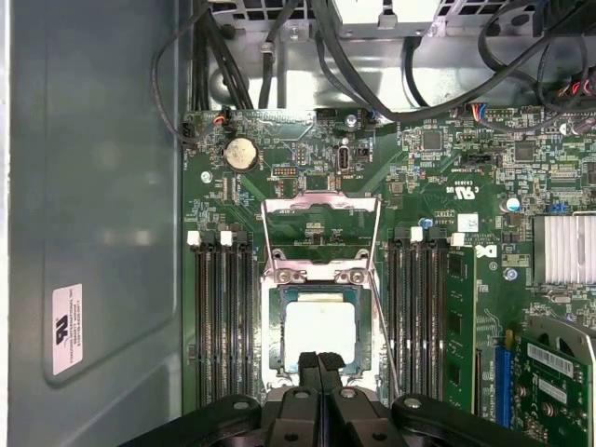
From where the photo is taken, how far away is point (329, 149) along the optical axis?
24.0 centimetres

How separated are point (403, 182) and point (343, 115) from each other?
5.9 centimetres

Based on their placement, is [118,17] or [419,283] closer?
[118,17]

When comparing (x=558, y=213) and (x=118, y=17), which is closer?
(x=118, y=17)

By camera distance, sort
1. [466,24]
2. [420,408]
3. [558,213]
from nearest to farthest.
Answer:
[420,408]
[558,213]
[466,24]

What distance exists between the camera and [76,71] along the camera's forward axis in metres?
0.134

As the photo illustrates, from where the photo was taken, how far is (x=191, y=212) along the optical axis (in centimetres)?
24.4

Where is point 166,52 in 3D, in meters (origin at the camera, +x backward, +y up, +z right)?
(-0.222, 0.106, -0.078)

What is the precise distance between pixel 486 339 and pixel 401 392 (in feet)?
0.209

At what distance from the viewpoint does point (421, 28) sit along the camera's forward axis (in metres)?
0.162

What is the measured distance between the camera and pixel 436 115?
0.776ft

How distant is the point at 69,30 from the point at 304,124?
14.1cm

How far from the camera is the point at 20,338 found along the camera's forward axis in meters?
0.110

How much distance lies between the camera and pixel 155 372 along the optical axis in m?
0.209

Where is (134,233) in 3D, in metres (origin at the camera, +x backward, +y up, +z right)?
(-0.185, -0.003, -0.081)

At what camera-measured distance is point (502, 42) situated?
249 mm

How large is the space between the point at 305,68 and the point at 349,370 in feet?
0.665

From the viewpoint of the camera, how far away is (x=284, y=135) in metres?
0.241

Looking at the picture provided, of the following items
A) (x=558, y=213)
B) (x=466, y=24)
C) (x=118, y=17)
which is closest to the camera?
(x=118, y=17)

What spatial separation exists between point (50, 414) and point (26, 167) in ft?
0.278

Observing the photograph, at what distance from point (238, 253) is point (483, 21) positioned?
22.6 centimetres

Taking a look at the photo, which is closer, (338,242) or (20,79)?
(20,79)

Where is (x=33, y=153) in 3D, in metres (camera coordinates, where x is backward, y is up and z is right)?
(-0.111, 0.023, -0.080)
